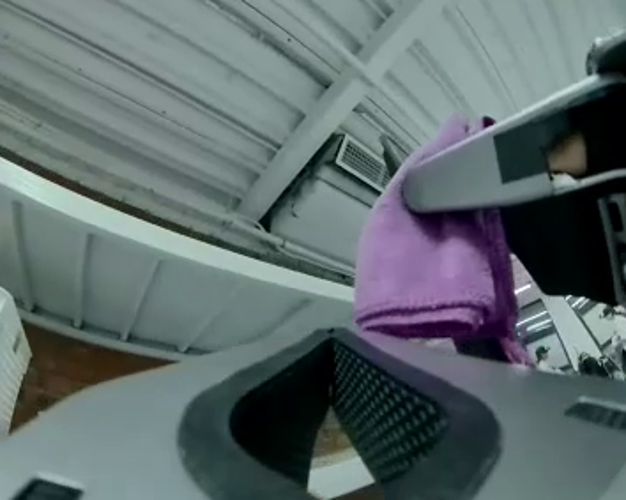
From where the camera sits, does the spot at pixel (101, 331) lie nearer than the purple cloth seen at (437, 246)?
no

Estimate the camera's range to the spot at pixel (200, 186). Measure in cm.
~155.6 centimetres

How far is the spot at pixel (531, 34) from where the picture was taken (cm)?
~103.5 centimetres

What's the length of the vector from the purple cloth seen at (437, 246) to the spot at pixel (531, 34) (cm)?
~209.7 centimetres

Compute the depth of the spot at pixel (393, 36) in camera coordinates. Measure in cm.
~89.0 centimetres

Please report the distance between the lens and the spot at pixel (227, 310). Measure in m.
~0.735 metres

